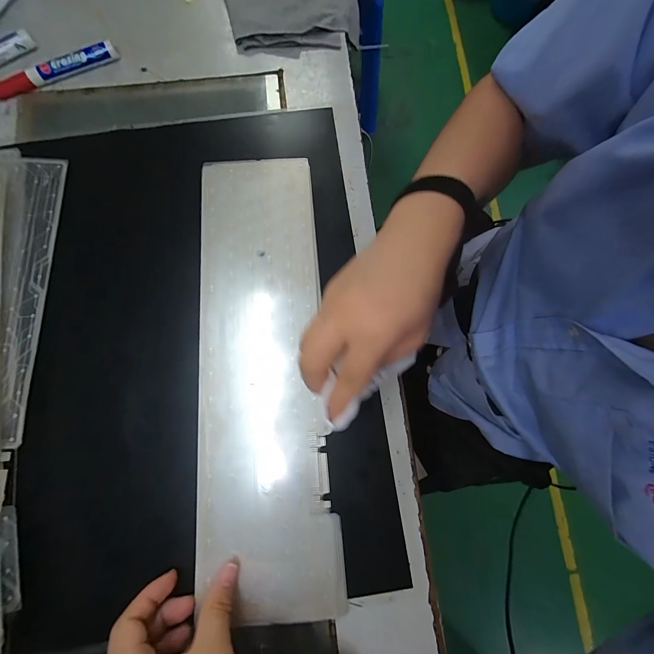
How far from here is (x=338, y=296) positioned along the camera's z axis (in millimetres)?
204

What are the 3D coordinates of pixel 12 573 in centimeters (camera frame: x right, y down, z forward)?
(-24.6, 19.4, 23.2)

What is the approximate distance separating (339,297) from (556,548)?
54.77 inches

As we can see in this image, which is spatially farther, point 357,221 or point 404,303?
point 357,221

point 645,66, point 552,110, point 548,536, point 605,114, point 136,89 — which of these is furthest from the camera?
point 548,536

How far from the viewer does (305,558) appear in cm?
24.5

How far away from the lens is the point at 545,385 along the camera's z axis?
0.857 feet

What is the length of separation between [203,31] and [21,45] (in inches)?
8.26

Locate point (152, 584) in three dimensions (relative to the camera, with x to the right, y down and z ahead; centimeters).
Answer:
(-13.6, 20.1, 23.1)

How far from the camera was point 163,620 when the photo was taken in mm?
227

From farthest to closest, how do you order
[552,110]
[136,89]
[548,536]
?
[548,536], [136,89], [552,110]

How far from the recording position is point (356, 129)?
337 millimetres

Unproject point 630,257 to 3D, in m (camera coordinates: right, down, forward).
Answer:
(0.199, -0.045, 0.194)

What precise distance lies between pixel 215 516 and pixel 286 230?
0.268 meters

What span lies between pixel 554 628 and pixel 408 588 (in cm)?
112.3

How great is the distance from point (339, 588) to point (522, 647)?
108.1 cm

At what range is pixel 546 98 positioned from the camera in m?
0.229

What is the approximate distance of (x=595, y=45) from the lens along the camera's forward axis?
195mm

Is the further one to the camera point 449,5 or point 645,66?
point 449,5

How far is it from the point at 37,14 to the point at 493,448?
32.54 inches

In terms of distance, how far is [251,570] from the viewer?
0.240 m

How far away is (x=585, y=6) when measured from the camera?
0.650ft

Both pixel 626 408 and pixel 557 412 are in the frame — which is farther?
pixel 557 412
